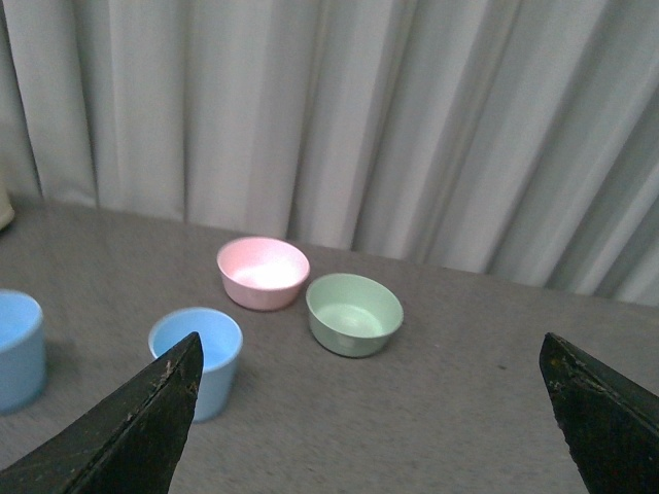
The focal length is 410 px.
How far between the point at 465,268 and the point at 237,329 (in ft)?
1.612

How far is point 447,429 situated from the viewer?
1.385ft

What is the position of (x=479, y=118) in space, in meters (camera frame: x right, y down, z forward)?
(0.231, -0.206, 0.632)

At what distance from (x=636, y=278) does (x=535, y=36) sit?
1.501ft

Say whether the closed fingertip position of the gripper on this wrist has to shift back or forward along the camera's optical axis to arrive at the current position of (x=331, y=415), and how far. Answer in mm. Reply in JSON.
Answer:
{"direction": "forward", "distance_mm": 310}

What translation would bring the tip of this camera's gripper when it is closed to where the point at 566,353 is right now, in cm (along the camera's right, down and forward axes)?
(4.4, 0.0, -1.1)

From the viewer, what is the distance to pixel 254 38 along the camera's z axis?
0.520 metres

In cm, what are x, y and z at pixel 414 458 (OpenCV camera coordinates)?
(8.0, 19.6, 38.6)

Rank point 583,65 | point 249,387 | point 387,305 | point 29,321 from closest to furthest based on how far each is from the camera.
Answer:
point 29,321 < point 249,387 < point 387,305 < point 583,65

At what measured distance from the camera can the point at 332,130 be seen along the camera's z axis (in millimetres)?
605

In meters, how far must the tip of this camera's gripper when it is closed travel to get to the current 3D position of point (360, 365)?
0.393

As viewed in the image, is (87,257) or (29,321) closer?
(29,321)

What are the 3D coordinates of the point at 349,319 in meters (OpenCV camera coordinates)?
(0.025, 0.088, 0.537)

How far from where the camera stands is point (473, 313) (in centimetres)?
61.3

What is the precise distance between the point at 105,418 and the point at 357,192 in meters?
0.598

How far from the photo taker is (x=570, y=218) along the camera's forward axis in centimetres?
66.0

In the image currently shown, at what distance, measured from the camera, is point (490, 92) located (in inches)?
23.95

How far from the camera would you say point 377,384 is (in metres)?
0.457

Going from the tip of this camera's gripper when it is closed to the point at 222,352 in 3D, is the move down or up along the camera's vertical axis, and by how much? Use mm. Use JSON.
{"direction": "down", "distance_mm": 73}

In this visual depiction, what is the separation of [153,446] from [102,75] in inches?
25.04

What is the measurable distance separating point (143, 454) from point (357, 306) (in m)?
0.480

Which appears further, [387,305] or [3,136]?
[3,136]

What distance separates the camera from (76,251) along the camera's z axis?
558 millimetres

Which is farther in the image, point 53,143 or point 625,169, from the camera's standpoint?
point 625,169

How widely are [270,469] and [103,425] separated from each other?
32.5 centimetres

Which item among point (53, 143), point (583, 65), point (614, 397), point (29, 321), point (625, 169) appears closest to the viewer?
point (614, 397)

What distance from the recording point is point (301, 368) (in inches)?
17.92
